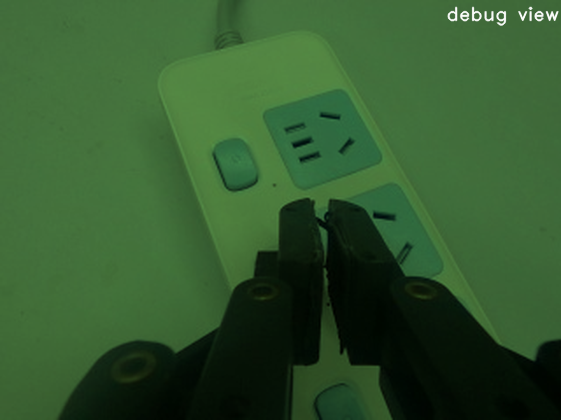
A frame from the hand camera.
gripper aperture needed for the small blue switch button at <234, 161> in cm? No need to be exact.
around 1 cm

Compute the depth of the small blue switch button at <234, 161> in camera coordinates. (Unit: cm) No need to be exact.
around 13 cm

